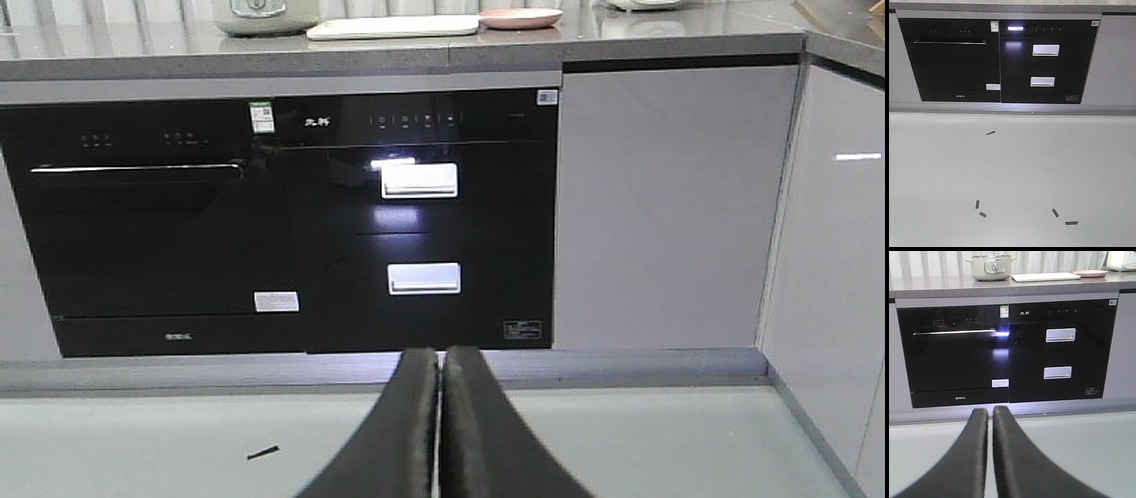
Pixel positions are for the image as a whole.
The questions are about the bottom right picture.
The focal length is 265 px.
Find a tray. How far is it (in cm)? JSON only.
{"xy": [1046, 277], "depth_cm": 156.8}
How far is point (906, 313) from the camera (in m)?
1.368
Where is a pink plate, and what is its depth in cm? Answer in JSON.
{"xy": [1090, 273], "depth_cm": 153.3}
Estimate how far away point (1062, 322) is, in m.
1.452
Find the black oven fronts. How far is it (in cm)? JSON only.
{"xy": [951, 364], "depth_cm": 149.7}
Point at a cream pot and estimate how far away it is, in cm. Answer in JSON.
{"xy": [990, 267], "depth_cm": 148.9}
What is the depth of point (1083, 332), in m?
1.482
